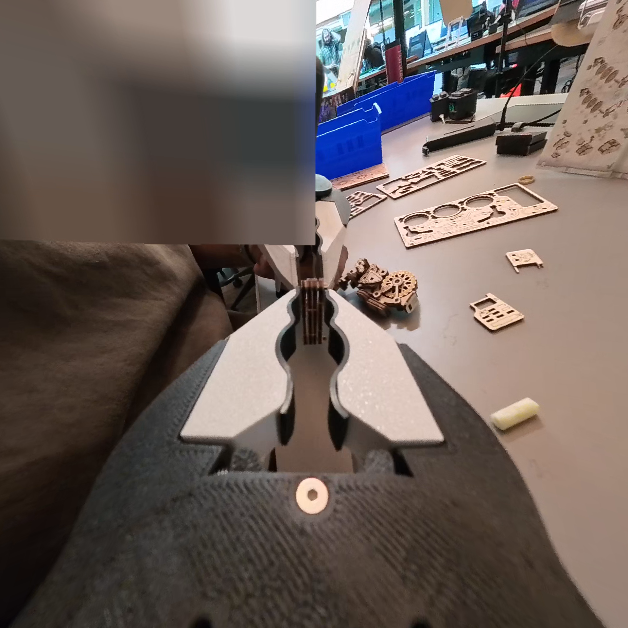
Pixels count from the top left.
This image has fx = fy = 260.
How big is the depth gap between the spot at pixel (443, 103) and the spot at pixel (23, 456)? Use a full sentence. From the viewpoint, the spot at pixel (443, 103) is farther than the spot at pixel (23, 456) by approximately 59.6 centimetres.
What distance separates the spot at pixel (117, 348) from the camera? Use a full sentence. From the lens, the spot at pixel (117, 348) is about 19.5 centimetres away.
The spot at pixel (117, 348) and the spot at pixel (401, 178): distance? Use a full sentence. The direct distance between the spot at pixel (117, 348) and the spot at pixel (401, 178) works out to 53.6 centimetres.
